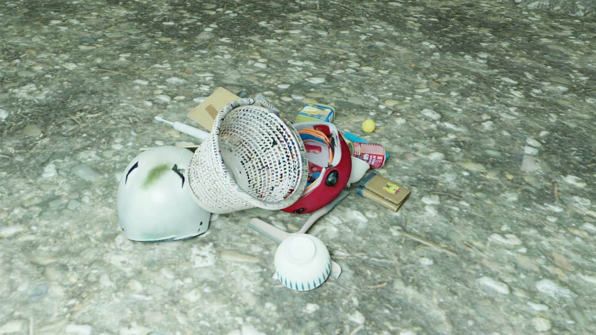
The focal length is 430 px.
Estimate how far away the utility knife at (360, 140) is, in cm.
122.9
